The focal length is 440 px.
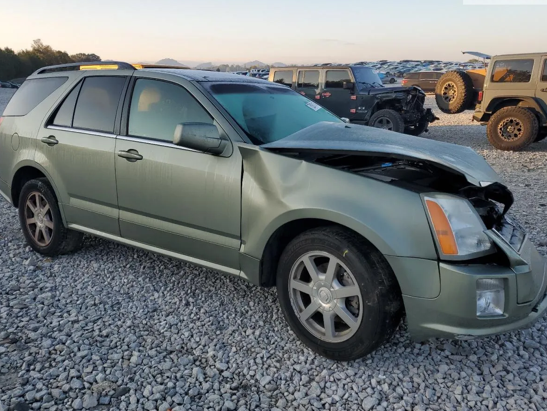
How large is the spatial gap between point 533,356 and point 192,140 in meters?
2.57

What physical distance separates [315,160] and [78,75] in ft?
8.34

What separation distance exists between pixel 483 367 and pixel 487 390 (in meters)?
0.22

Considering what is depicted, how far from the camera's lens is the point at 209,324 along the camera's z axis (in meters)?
3.18

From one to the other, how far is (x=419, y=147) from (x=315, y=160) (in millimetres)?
655

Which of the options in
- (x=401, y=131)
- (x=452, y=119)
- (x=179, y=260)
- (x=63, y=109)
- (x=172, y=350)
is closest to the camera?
(x=172, y=350)

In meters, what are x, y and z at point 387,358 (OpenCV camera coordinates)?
(0.72, 0.96, 2.79)

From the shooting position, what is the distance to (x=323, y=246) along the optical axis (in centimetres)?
261

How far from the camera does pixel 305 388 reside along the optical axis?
2.53 m

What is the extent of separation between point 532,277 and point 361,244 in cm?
93

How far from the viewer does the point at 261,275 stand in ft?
9.73

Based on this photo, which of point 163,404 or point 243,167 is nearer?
point 163,404

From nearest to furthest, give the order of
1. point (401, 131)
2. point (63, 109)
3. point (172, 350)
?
point (172, 350) < point (63, 109) < point (401, 131)

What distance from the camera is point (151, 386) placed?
2532mm

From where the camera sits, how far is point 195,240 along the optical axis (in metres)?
3.22

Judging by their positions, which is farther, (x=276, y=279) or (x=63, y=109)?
(x=63, y=109)

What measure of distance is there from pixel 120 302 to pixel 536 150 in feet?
33.3

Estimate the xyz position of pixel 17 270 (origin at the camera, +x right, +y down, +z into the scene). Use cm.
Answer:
(-233, 59, 402)

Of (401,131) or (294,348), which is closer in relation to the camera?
(294,348)

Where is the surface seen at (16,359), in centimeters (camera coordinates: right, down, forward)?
(-160, 96, 276)

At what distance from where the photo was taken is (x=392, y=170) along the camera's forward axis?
2917 mm

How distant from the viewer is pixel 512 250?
240 centimetres

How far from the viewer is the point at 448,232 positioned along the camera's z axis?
2343 millimetres
